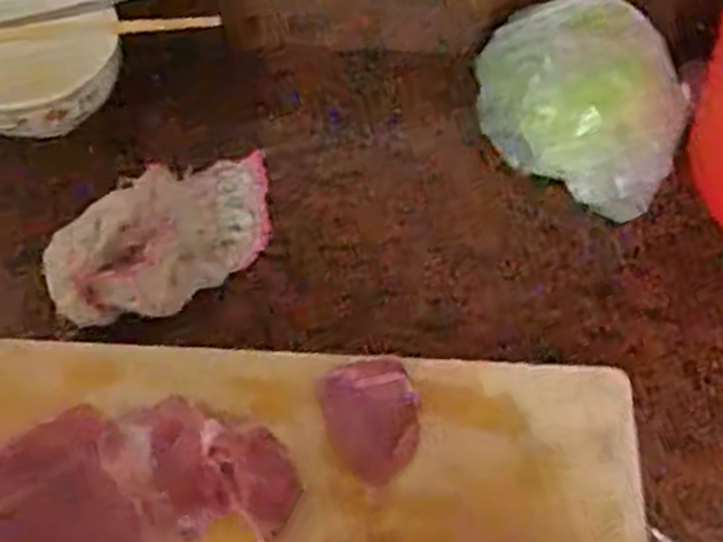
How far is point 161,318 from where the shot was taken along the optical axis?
55.1cm

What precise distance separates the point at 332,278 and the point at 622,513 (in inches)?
8.66

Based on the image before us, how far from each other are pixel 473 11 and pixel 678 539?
36.8cm

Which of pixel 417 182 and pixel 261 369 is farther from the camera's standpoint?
pixel 417 182

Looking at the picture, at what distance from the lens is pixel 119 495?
1.478 ft

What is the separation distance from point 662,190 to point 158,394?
0.321 m

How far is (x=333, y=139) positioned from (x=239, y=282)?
125mm

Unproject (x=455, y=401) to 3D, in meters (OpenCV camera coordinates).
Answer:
(0.048, 0.067, 0.493)

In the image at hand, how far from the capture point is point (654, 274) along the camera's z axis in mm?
567

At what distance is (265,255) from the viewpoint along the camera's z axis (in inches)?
23.05

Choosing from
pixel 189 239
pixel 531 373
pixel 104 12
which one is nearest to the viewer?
pixel 531 373

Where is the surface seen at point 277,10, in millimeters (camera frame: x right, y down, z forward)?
(-56, -175, 643)

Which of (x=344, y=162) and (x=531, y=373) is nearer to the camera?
(x=531, y=373)

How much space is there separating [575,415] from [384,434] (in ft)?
0.323

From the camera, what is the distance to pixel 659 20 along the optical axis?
627mm

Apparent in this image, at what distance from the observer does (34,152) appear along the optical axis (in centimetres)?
63.5

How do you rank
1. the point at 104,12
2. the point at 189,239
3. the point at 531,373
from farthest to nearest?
the point at 104,12, the point at 189,239, the point at 531,373

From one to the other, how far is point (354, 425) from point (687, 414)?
18.4 cm

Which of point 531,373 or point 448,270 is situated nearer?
point 531,373

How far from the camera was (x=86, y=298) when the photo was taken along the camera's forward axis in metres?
0.541

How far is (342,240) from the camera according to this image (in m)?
0.595

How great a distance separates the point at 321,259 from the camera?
58.8 centimetres

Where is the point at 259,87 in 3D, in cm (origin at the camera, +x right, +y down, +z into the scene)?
(-6.8, -12.2, 64.1)
